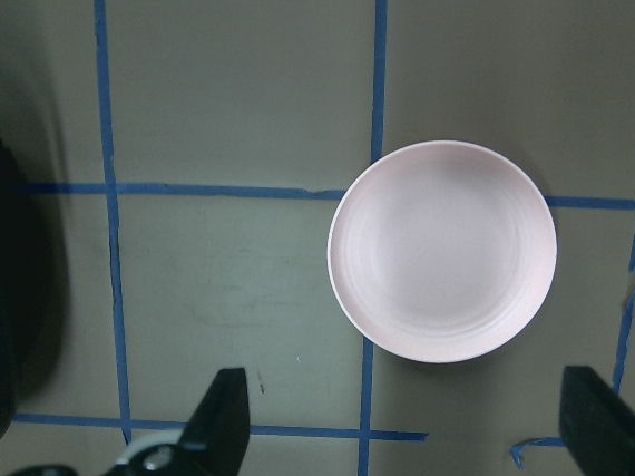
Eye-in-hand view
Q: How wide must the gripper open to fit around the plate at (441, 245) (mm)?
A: 197 mm
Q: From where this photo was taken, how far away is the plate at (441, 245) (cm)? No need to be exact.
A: 47 cm
